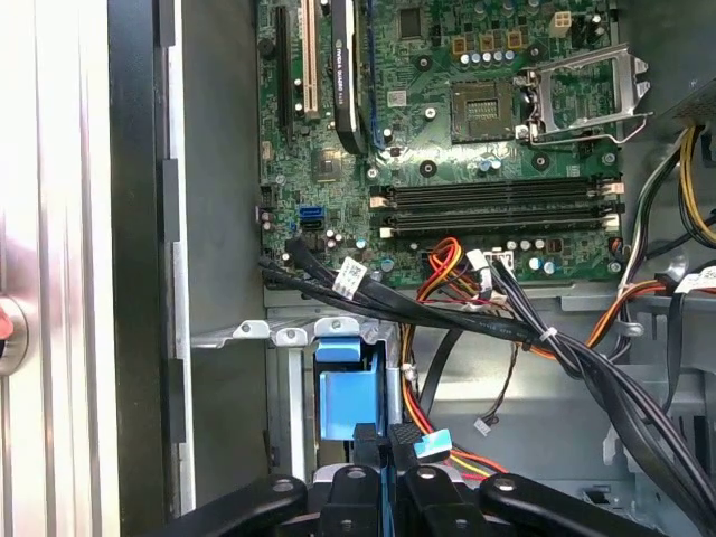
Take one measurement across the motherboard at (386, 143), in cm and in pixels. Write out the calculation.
Real span ~ 24.0 cm
Edges: (261, 143), (614, 143)
Span in the image = 614 - 261 = 353 px
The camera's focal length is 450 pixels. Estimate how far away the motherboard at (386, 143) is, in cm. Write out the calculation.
Depth = focal length * real span / span in the image = 450 * 24.0 / 353 = 30.6 cm
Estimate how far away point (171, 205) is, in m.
0.17
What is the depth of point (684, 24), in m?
0.23
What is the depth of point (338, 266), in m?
0.31
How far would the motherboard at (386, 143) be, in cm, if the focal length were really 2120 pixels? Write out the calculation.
Depth = focal length * real span / span in the image = 2120 * 24.0 / 353 = 144.1 cm
